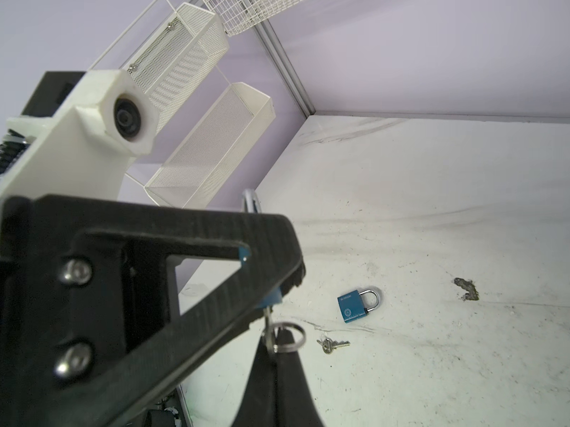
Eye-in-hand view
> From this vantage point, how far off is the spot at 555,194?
Around 0.327 metres.
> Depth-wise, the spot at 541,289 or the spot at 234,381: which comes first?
It looks like the spot at 541,289 is nearer.
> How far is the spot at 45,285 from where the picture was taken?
I'd say 0.060 metres.
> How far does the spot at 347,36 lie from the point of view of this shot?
It's 0.502 metres away.
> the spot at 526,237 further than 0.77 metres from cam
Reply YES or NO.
NO
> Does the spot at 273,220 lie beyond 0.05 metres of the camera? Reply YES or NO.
YES
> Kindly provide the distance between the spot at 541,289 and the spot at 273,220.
I get 0.375 metres.
